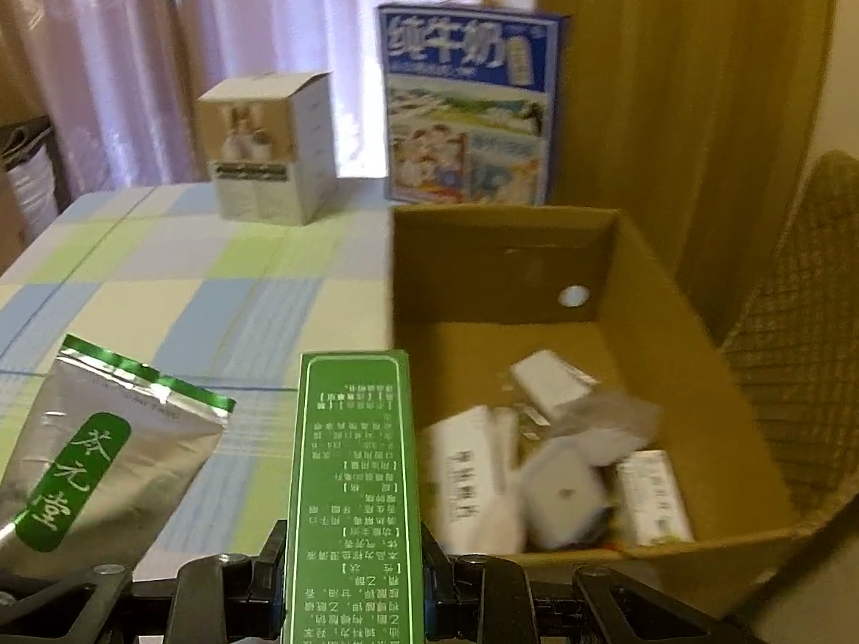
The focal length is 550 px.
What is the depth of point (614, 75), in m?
0.619
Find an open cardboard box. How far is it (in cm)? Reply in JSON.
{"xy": [713, 365], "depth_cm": 29.9}
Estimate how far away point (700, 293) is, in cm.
85.6
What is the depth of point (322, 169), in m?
0.713
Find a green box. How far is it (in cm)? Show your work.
Location: (353, 520)
Edge pixels: (289, 519), (420, 519)
Size in the image = 420 - 289 = 131 px
Actual size ≈ 2.7 cm
Distance from the camera = focal length × actual size / size in the image = 550 × 2.7 / 131 = 11.3 cm
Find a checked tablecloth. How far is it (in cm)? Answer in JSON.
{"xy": [175, 277], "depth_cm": 64.5}
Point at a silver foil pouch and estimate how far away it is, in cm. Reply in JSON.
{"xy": [102, 469], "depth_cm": 19.1}
